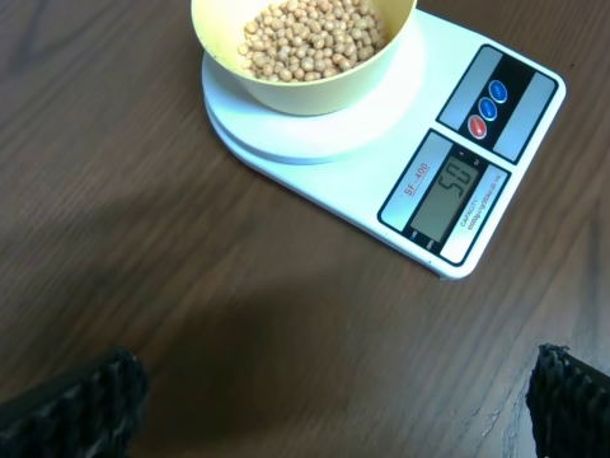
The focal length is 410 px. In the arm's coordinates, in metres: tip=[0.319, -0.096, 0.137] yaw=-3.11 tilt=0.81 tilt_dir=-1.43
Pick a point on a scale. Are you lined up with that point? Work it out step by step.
Scale: at (351, 191)
Going straight down, the gripper lands at: (366, 379)
Offset right in the image ≈ -0.007 m
Offset up in the image ≈ 0.104 m
Image right, in the arm's axes = (cos(yaw), sin(yaw)) = (cos(-3.11), sin(-3.11)) = (-1.000, -0.032)
Image up, in the arm's axes = (-sin(yaw), cos(yaw)) = (0.032, -1.000)
Move = offset right × image right + offset up × image up = -0.007 × (-1.000, -0.032) + 0.104 × (0.032, -1.000) = (0.010, -0.104) m
Target = tip + move = (0.319, -0.096) + (0.010, -0.104) = (0.329, -0.200) m
Length of the move = √(0.010² + (-0.104)²) = 0.104 m
Lined up (within 0.02 m)? 0.104 ≥ 0.02, so no
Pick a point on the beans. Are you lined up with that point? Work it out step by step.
Beans: at (314, 32)
Going straight down, the gripper lands at: (366, 379)
Offset right in the image ≈ -0.027 m
Offset up in the image ≈ 0.199 m
Image right, in the arm's axes = (cos(yaw), sin(yaw)) = (cos(-3.11), sin(-3.11)) = (-1.000, -0.032)
Image up, in the arm's axes = (-sin(yaw), cos(yaw)) = (0.032, -1.000)
Move = offset right × image right + offset up × image up = -0.027 × (-1.000, -0.032) + 0.199 × (0.032, -1.000) = (0.033, -0.198) m
Target = tip + move = (0.319, -0.096) + (0.033, -0.198) = (0.352, -0.294) m
Length of the move = √(0.033² + (-0.198)²) = 0.201 m
Lined up (within 0.02 m)? 0.201 ≥ 0.02, so no
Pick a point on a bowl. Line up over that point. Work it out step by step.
Bowl: at (314, 94)
Going straight down, the gripper lands at: (366, 379)
Offset right in the image ≈ -0.022 m
Offset up in the image ≈ 0.137 m
Image right, in the arm's axes = (cos(yaw), sin(yaw)) = (cos(-3.11), sin(-3.11)) = (-1.000, -0.032)
Image up, in the arm's axes = (-sin(yaw), cos(yaw)) = (0.032, -1.000)
Move = offset right × image right + offset up × image up = -0.022 × (-1.000, -0.032) + 0.137 × (0.032, -1.000) = (0.026, -0.136) m
Target = tip + move = (0.319, -0.096) + (0.026, -0.136) = (0.345, -0.232) m
Length of the move = √(0.026² + (-0.136)²) = 0.138 m
Lined up before the move (within 0.02 m)? 0.138 ≥ 0.02, so no
